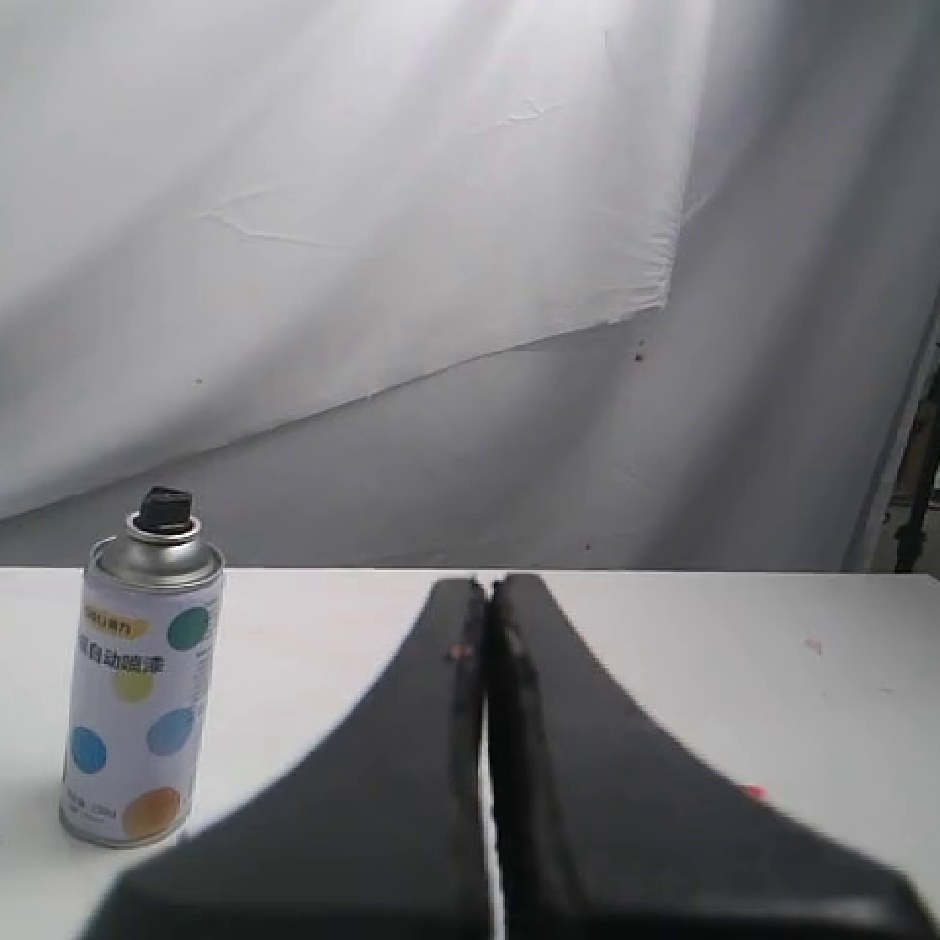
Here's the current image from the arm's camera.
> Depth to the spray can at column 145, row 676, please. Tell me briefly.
I'd say 42.2 centimetres.
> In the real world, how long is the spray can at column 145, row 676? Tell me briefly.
It's 16.4 centimetres long.
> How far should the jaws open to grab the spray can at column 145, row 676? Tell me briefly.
Approximately 5.9 centimetres.
